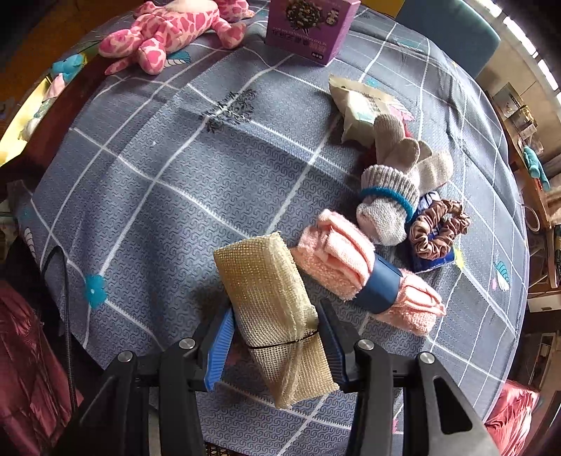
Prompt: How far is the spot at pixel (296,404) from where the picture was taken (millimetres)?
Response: 135mm

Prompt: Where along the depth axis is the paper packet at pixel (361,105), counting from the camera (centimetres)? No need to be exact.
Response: 18cm

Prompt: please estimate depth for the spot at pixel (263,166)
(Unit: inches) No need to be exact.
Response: 7in

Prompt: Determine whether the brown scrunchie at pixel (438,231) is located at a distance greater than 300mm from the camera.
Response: no

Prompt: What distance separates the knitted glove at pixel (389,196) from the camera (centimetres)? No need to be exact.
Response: 14cm

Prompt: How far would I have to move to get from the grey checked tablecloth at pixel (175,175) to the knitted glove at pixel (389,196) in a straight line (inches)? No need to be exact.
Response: 7in

